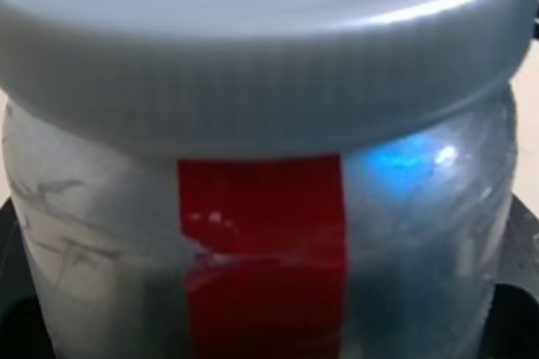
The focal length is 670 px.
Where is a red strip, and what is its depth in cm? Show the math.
Pixel: (266, 297)
Edge pixels: (187, 282), (345, 277)
Apparent span = √((345 − 187)² + (282 − 277)²) = 158 px
Real span ≈ 1.5 cm
Distance = focal length × real span ÷ apparent span = 670 × 1.5 ÷ 158 = 6.4 cm
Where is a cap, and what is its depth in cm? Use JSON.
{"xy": [239, 5], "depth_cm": 5.5}
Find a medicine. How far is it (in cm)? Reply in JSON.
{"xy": [254, 56], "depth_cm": 5.3}
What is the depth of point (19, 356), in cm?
7.9
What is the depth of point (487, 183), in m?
0.067
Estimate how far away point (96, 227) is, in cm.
6.5
